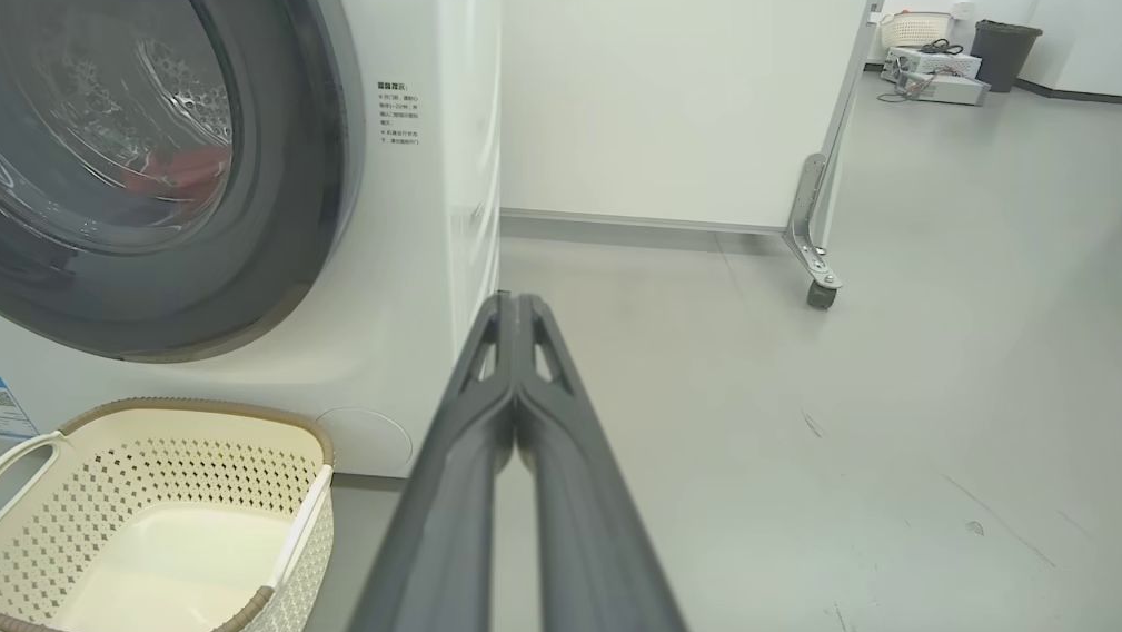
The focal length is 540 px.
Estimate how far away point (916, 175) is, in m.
1.710
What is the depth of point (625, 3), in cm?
93.2
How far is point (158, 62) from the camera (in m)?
0.401
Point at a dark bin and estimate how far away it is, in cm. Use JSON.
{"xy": [1005, 43], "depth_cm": 307.2}
